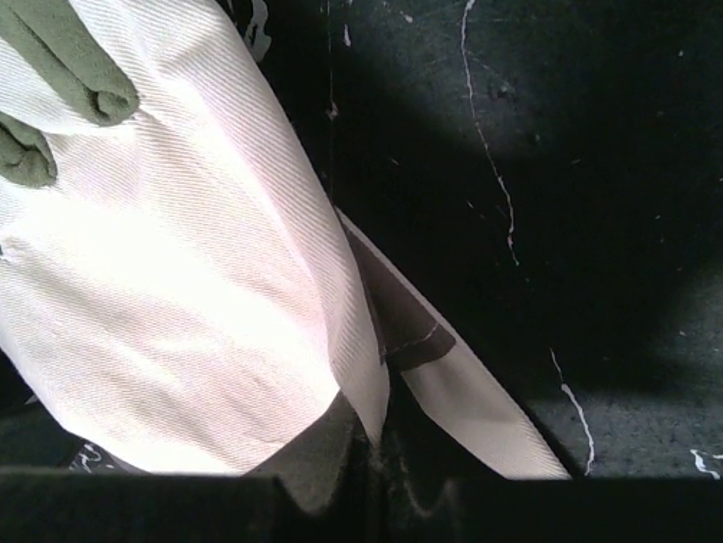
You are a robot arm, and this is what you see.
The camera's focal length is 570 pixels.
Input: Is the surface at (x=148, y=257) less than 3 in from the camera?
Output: No
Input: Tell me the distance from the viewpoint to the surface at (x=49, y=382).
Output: Approx. 168 mm
